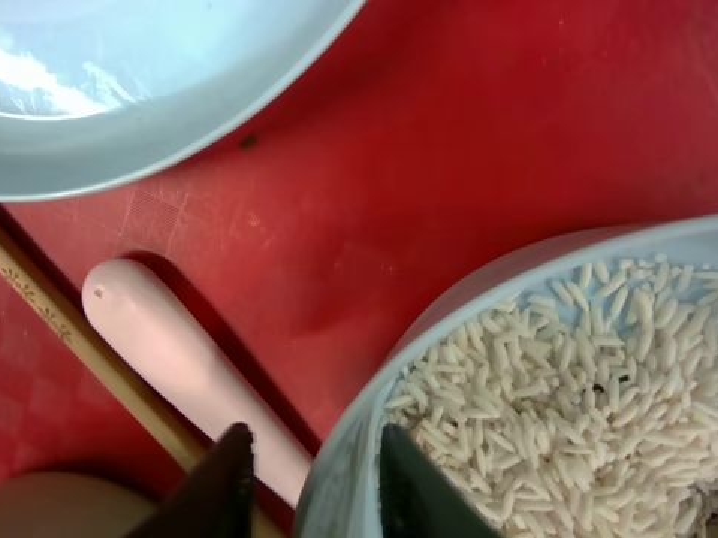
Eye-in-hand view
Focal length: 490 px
Length of the straight line joining the surface at 21,490 and the surface at 190,45?
a) 0.122 m b) 0.014 m c) 0.058 m d) 0.028 m
a
Tell me how far into the scene the surface at 105,450 sits, measured from the camera.
a) 0.070 m b) 0.133 m c) 0.037 m
b
Depth reading at the surface at 531,275?
a) 0.048 m b) 0.095 m
b
depth of the surface at 96,117
a) 0.101 m b) 0.221 m c) 0.480 m d) 1.045 m
a
Please report the distance between the lens and the surface at 546,432.
a) 0.108 m b) 0.162 m
a
